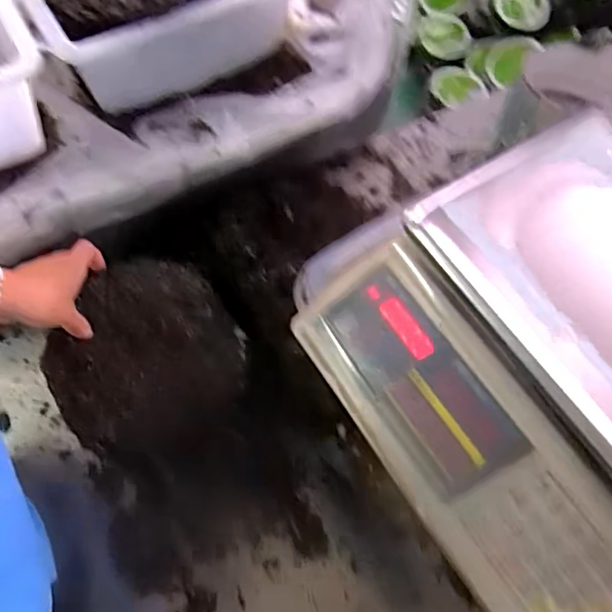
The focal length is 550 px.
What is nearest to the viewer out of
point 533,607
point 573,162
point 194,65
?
point 533,607

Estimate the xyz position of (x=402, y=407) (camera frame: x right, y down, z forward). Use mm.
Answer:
(76, 84, 454)

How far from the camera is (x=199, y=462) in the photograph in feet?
2.00

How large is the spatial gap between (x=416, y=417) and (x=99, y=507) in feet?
1.23

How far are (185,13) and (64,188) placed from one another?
0.21 metres

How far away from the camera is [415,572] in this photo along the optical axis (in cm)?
59.4

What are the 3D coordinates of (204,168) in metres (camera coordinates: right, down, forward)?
(-0.117, -0.154, 0.616)

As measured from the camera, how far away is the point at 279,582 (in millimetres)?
573

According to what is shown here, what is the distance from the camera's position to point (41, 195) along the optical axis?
552 millimetres

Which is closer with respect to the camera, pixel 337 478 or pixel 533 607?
pixel 533 607

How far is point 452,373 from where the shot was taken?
43.9 cm

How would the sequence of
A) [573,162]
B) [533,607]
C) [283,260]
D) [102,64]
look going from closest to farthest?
1. [533,607]
2. [573,162]
3. [102,64]
4. [283,260]

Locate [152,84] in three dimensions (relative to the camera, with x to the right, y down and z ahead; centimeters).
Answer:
(-16.8, -23.9, 59.0)

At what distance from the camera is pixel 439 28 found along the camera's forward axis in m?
1.86

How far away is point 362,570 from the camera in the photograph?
59.1cm

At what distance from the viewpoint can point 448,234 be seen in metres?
0.44

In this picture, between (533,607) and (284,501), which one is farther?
(284,501)

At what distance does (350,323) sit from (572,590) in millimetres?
247

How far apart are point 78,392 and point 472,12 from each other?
1.78 meters

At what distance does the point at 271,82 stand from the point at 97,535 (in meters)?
0.55

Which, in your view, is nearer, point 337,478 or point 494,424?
point 494,424

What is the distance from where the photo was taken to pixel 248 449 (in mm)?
614

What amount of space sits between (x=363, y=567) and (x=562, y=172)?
0.43m
